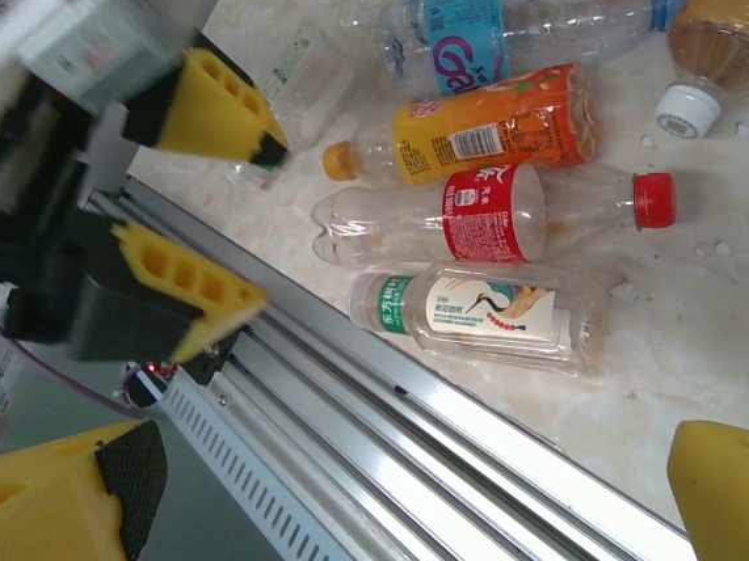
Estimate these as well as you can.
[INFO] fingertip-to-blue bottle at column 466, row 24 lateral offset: 1.3 in to the right
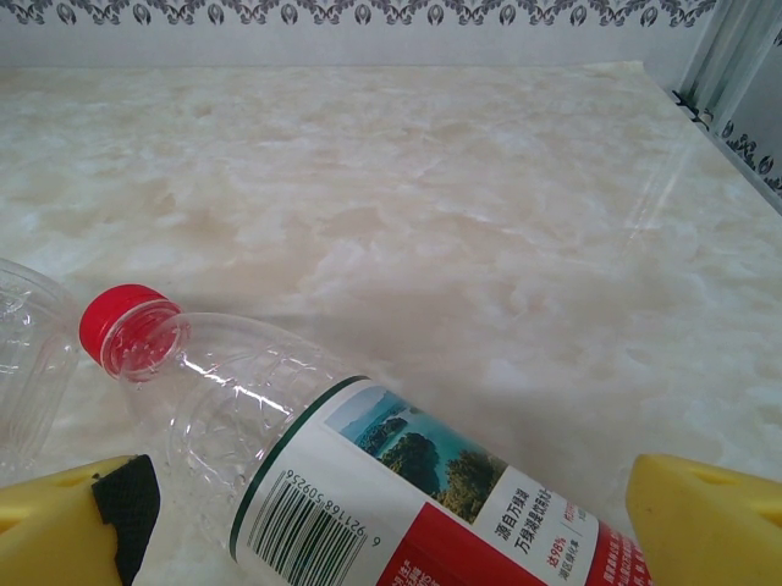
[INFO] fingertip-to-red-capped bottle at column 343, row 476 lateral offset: 0.5 in to the left
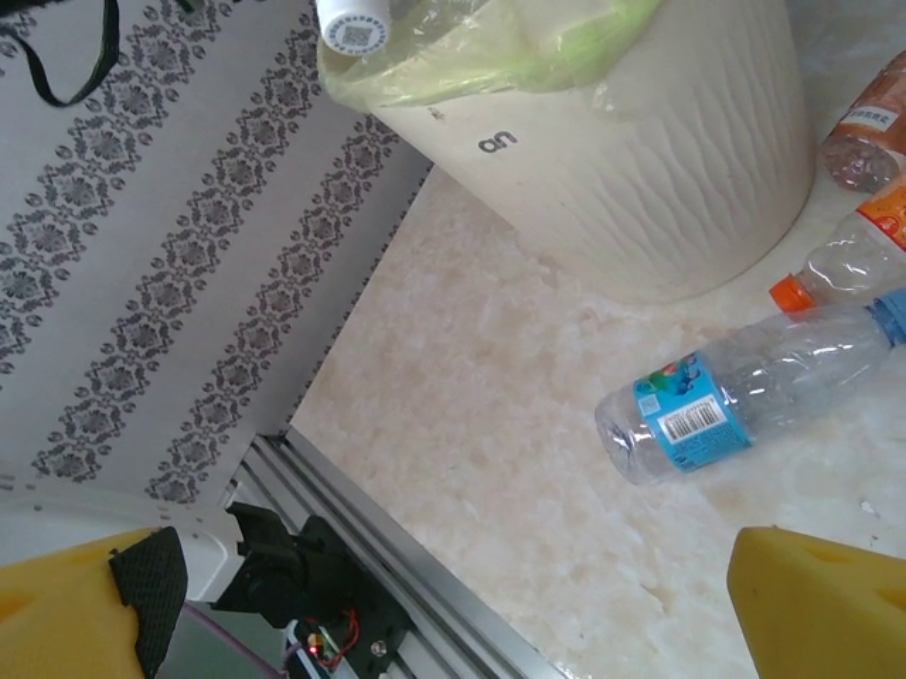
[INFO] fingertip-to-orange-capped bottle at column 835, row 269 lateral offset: 9.6 in to the right
